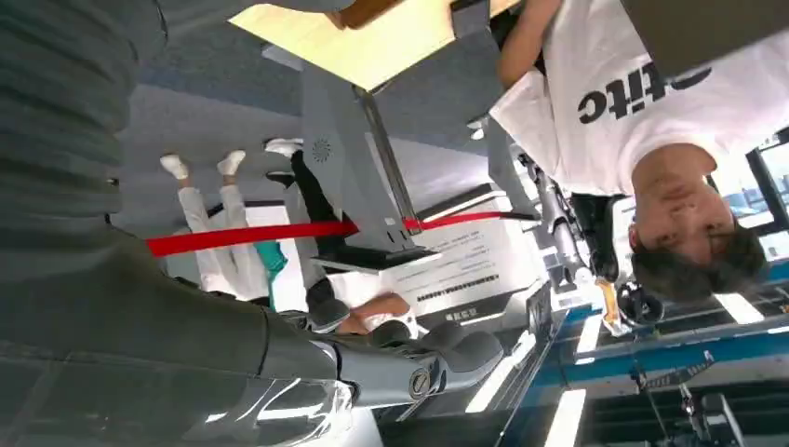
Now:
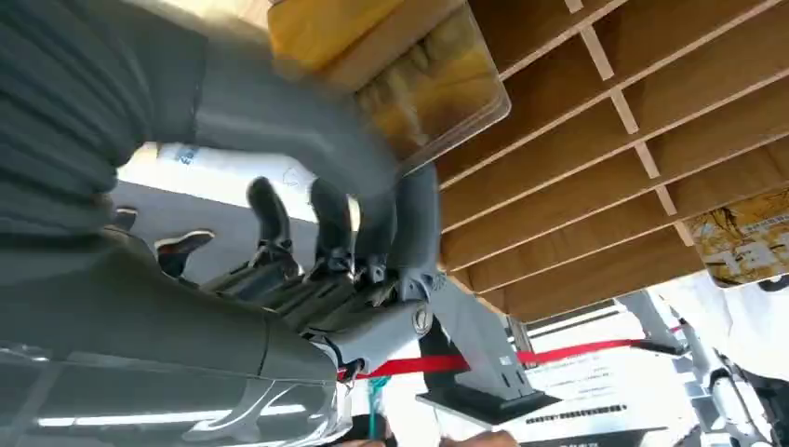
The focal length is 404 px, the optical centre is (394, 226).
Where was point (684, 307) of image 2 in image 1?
[528, 144]
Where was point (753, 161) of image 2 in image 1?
out of view
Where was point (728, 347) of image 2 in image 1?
[557, 173]
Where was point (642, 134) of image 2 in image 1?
out of view
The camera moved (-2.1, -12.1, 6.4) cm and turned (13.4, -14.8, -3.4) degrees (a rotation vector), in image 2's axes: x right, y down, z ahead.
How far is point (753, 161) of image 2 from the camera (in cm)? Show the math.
Match in image 1: out of view, so can't triangulate
Depth ~ 15.9 cm
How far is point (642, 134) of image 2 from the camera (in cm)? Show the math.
Match in image 1: out of view, so can't triangulate
Depth ~ 14.2 cm
